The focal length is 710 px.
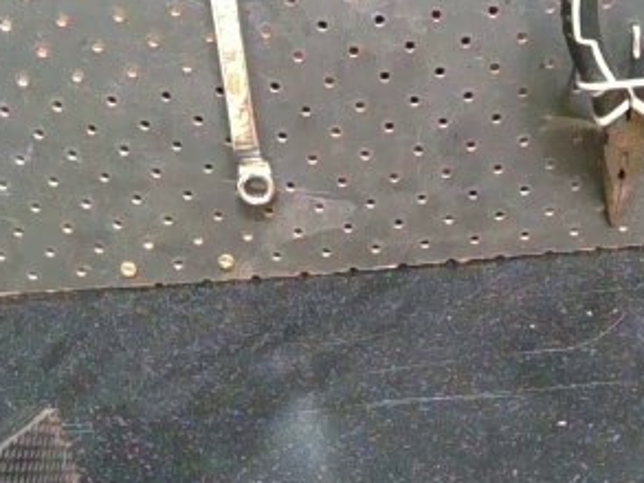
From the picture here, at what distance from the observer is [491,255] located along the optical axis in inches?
14.69

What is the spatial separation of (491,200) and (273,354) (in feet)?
0.431

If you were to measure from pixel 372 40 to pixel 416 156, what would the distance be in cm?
6.2

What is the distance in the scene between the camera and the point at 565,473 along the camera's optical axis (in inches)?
10.33

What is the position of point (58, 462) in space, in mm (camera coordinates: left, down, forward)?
(36, 30, 105)

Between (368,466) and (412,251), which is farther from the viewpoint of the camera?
(412,251)

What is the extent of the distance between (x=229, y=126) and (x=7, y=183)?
118 millimetres

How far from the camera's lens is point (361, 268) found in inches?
15.07

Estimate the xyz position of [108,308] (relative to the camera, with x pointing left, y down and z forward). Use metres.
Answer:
(0.109, 0.034, 0.387)

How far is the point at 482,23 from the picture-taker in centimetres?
31.3

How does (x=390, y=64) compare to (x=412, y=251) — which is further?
(x=412, y=251)

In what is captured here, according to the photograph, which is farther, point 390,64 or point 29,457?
point 390,64

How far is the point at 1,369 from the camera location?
36.0 centimetres

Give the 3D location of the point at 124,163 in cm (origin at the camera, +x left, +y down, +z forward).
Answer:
(9.6, -3.9, 36.3)

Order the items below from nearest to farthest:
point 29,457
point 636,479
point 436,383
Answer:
point 29,457 → point 636,479 → point 436,383

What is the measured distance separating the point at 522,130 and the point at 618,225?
7.6 cm

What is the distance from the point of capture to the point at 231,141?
1.151 ft

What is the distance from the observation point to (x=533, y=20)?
31.1 cm

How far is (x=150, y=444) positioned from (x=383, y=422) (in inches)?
3.77

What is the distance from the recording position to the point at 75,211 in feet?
1.242

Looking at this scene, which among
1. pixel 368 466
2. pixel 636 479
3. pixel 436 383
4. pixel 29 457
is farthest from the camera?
pixel 436 383

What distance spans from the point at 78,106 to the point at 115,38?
4.0 cm

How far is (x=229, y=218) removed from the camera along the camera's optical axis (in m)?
0.374
